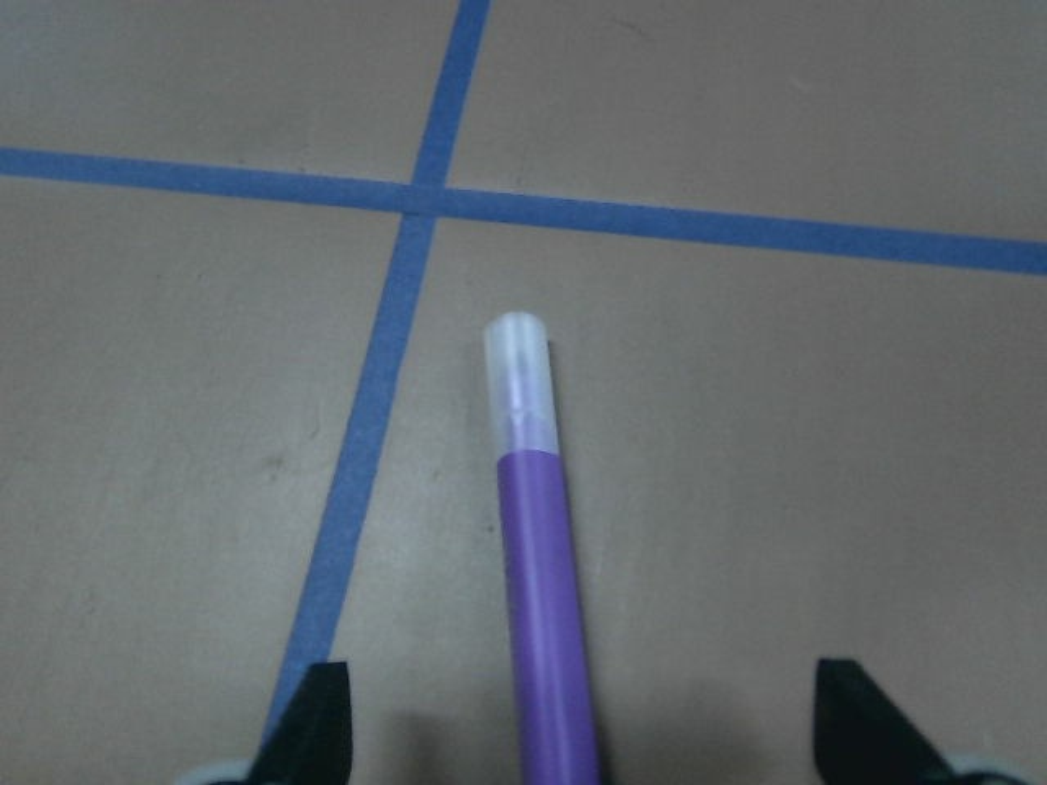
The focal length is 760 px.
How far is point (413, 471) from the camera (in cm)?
18.5
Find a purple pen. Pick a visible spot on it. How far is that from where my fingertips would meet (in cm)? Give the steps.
Where the fingertips would meet: at (585, 667), depth ≈ 16.0 cm
Purple pen: at (553, 704), depth ≈ 15.4 cm
Ahead = object depth - fingertip depth = 15.4 - 16.0 = -0.6 cm
Right of the fingertips ≈ -0.7 cm
Down from the fingertips ≈ 0.5 cm
Total distance = √(ahead² + right² + down²) = √((-0.6)² + (-0.7)² + 0.5²) = 1.0 cm
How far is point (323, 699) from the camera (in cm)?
12.8
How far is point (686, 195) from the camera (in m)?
0.209
